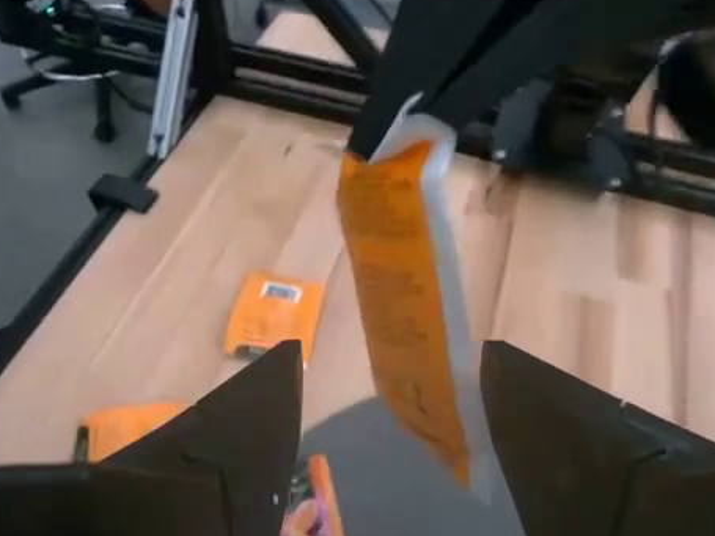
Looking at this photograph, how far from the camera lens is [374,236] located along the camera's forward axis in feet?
0.395

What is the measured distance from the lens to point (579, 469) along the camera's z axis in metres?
0.071

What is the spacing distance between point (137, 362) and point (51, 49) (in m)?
0.435

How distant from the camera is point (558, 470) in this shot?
7.7cm

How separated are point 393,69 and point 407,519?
0.960ft

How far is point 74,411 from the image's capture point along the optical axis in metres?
0.348

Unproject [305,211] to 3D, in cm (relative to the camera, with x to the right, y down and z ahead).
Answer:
(-4.7, -5.1, 46.4)

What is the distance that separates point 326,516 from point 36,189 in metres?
1.594

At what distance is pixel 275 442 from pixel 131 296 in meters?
0.366

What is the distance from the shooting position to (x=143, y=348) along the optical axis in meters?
0.378

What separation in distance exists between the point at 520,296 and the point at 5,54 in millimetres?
2271

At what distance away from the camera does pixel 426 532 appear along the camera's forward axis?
0.314 m

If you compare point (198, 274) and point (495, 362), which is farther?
point (198, 274)

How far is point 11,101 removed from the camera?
1.736 metres

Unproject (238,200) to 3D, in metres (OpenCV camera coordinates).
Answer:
(-0.110, -0.062, 0.469)

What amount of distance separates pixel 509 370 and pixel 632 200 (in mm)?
471

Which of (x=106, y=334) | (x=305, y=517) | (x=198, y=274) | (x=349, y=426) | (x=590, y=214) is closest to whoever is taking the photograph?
(x=305, y=517)

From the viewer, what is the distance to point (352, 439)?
13.58 inches

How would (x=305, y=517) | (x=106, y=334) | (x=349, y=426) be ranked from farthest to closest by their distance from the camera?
(x=106, y=334), (x=349, y=426), (x=305, y=517)

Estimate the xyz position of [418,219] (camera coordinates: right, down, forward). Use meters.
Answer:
(0.013, -0.010, 0.106)

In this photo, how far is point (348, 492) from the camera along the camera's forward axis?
0.325 meters

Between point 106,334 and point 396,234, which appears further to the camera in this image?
point 106,334

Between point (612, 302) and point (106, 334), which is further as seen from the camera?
point (612, 302)
